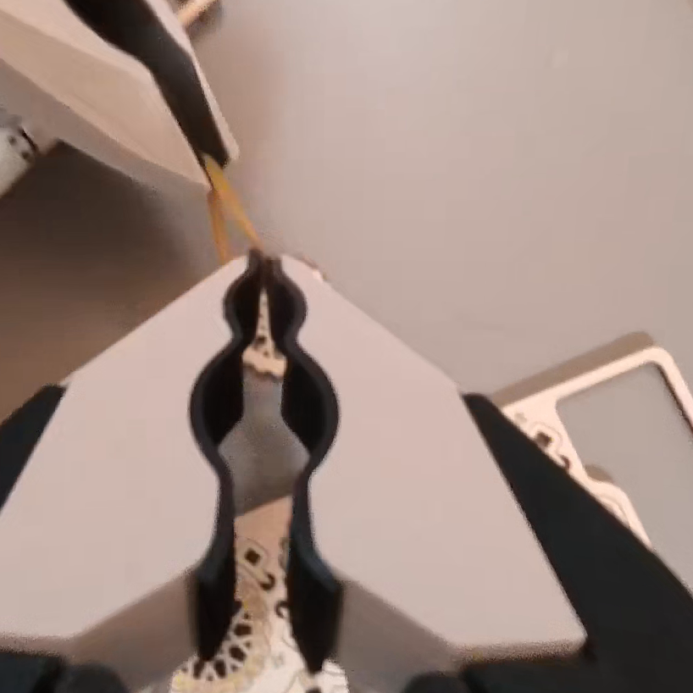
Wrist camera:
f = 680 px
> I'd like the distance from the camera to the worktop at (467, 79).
7.9 inches
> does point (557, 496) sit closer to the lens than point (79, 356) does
yep
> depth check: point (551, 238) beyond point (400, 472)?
yep
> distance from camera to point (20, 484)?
3.0 inches
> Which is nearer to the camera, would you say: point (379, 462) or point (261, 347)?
point (379, 462)
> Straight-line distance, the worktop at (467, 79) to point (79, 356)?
5.5 inches
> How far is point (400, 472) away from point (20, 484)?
1.8 inches
